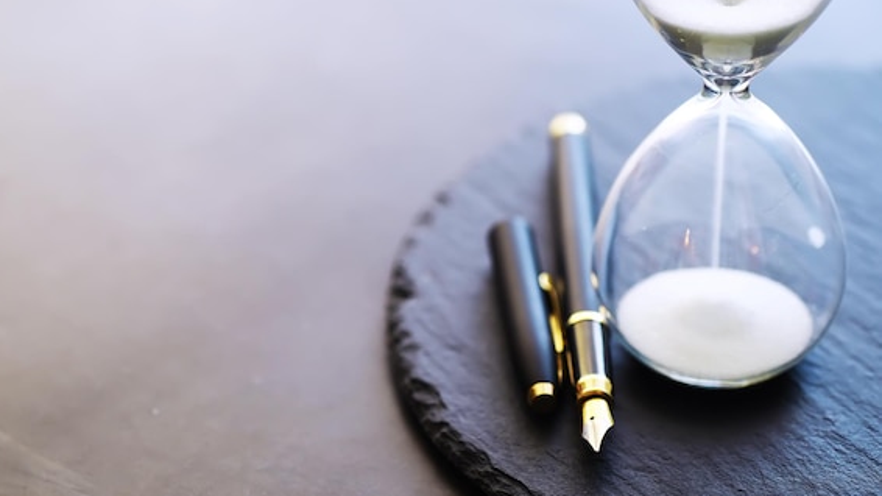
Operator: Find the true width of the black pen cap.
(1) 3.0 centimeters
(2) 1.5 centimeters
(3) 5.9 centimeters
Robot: 2
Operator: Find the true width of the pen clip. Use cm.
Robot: 0.4 centimeters
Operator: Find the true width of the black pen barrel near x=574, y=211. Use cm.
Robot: 1.1 centimeters
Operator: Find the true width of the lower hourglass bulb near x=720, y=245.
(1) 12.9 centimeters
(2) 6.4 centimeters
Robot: 2
